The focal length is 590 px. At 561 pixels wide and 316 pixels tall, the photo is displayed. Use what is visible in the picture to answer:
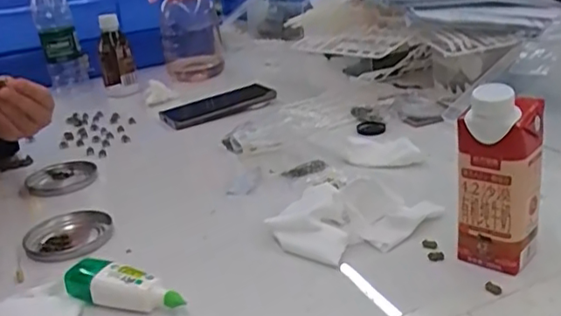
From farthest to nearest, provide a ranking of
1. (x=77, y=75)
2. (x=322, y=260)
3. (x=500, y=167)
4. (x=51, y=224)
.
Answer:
(x=77, y=75)
(x=51, y=224)
(x=322, y=260)
(x=500, y=167)

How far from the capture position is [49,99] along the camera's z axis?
0.640 meters

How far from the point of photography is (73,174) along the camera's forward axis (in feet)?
2.337

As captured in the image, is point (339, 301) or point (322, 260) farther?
point (322, 260)

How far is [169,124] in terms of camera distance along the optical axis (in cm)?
86.0

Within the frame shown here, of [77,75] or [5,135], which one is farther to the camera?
[77,75]

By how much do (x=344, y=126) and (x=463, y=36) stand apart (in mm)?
202

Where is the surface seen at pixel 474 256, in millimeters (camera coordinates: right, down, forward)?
(145, 74, 445)

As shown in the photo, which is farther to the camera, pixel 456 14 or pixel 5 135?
pixel 456 14

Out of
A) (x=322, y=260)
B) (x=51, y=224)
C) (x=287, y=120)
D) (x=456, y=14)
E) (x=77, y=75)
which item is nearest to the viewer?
(x=322, y=260)

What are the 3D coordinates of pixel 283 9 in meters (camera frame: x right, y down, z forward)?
(0.007, -0.360, 1.431)

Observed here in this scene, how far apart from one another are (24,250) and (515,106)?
42.6 centimetres

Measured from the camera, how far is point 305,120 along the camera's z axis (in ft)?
2.113

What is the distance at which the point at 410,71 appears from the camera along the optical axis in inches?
38.00

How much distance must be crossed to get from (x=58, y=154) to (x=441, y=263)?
568 millimetres

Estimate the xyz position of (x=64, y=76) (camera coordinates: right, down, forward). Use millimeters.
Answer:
(-411, -155, 1128)

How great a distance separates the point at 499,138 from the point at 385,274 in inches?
5.16

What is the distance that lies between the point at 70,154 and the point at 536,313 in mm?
631

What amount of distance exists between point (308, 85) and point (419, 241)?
29.77 inches

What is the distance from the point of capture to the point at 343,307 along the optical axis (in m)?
0.414

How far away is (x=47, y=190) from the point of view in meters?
0.676

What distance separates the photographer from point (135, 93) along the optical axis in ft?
3.536

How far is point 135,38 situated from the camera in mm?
1334
